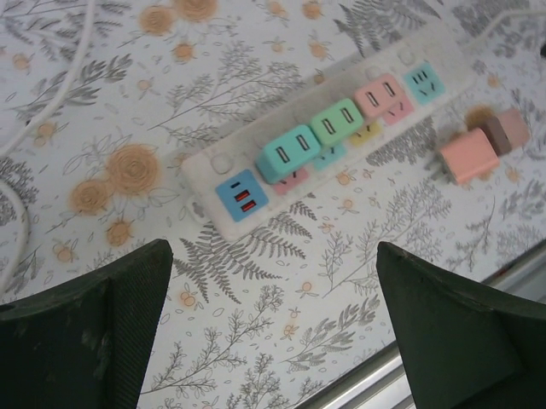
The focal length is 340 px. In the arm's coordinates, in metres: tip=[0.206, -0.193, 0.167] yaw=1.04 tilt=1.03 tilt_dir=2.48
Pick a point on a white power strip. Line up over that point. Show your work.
White power strip: at (205, 192)
Going straight down, the gripper lands at: (237, 251)
Error right in the image ≈ -0.030 m
Error up in the image ≈ 0.047 m
Image right, in the arm's axes = (cos(yaw), sin(yaw)) = (cos(1.04), sin(1.04)) = (0.506, 0.862)
Image up, in the arm's axes = (-sin(yaw), cos(yaw)) = (-0.862, 0.506)
Move = error right × image right + error up × image up = -0.030 × (0.506, 0.862) + 0.047 × (-0.862, 0.506) = (-0.056, -0.002) m
New position = tip + move = (0.206, -0.193) + (-0.056, -0.002) = (0.150, -0.195) m
Length of the move = √((-0.056)² + (-0.002)²) = 0.056 m
Lined up before moving (within 0.02 m)? 0.056 ≥ 0.02, so no
